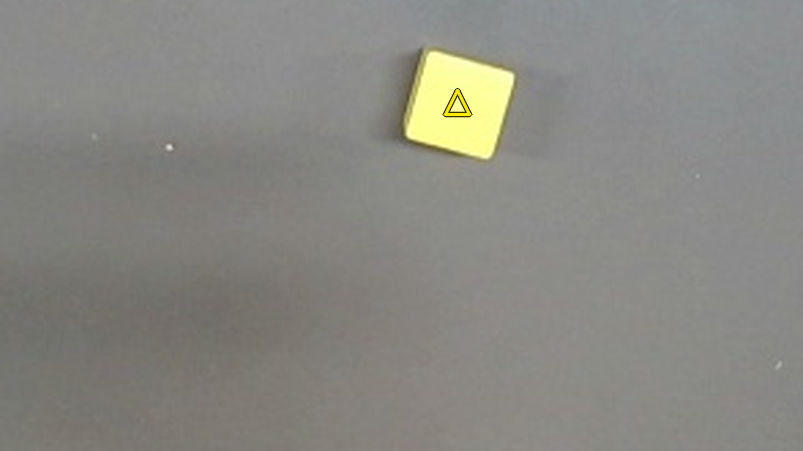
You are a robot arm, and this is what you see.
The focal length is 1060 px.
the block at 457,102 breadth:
2.3 in.
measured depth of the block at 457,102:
23.3 in.
